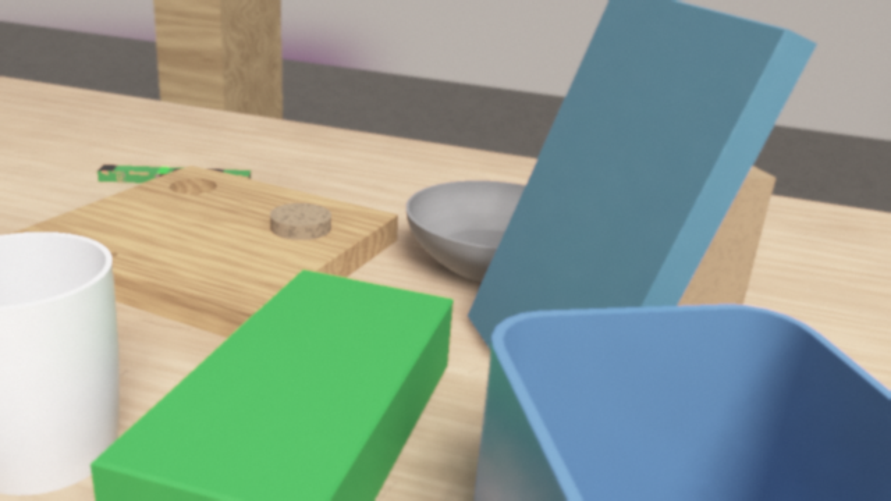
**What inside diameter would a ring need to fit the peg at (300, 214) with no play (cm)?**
3

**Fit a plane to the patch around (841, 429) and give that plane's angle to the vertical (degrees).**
0

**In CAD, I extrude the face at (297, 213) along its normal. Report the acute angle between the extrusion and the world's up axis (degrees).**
0

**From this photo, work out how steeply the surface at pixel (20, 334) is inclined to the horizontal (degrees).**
90

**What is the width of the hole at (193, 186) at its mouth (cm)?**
2

